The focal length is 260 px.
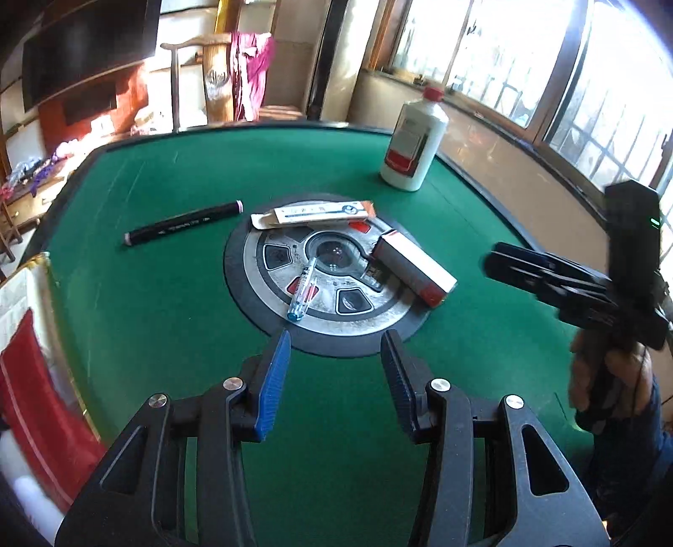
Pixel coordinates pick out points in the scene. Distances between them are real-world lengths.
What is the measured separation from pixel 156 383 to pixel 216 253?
14.2cm

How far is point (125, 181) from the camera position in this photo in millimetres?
300

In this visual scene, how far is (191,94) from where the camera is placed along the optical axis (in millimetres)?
1395

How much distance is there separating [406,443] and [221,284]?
0.211 m

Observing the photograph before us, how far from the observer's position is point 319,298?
0.782 ft

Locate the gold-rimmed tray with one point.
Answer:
(52,303)

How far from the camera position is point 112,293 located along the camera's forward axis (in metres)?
0.187

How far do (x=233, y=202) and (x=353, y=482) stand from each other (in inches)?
11.99

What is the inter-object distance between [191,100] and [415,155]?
1992 millimetres

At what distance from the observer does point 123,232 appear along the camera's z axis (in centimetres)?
23.6

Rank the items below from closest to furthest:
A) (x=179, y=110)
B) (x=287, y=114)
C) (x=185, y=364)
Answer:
1. (x=185, y=364)
2. (x=179, y=110)
3. (x=287, y=114)

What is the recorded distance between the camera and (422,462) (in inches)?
6.10

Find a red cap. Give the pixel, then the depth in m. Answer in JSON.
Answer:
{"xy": [434, 93], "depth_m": 0.302}

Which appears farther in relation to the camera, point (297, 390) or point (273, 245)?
point (273, 245)

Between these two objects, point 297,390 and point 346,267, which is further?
point 346,267

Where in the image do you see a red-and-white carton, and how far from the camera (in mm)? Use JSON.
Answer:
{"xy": [414, 267], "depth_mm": 253}

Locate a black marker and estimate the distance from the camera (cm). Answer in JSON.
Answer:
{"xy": [182, 224], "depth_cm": 25.2}

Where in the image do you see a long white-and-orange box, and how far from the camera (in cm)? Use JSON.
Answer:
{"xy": [313, 212], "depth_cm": 29.0}

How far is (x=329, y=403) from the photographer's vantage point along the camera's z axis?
0.179 m

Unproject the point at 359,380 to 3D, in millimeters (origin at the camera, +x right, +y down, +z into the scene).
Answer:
(21, 84, 196)

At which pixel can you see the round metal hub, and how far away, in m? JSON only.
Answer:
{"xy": [328, 277], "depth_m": 0.255}

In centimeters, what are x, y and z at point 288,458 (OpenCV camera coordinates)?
(-3.1, 12.7, 14.6)

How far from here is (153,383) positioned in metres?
0.153
